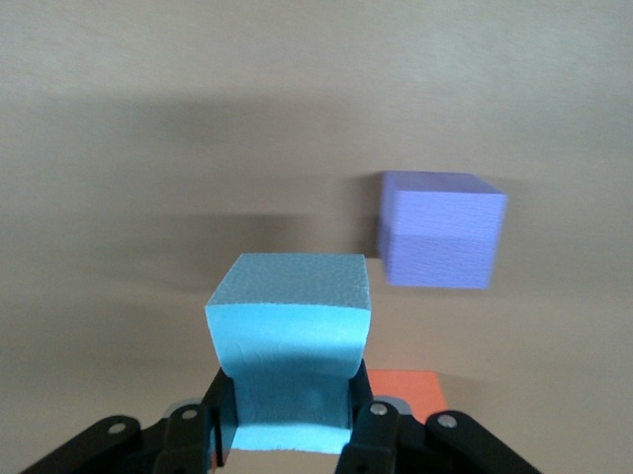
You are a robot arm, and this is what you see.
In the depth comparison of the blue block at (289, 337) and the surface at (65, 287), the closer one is the blue block at (289, 337).
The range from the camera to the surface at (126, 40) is 24.9 centimeters.
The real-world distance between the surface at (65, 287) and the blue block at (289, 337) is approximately 28.1 centimeters.
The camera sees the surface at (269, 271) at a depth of 15.1 centimeters.
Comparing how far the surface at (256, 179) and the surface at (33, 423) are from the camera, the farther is the surface at (33, 423).
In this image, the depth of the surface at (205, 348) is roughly 33.7 centimeters.
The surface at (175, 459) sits 8.8 centimeters from the camera.
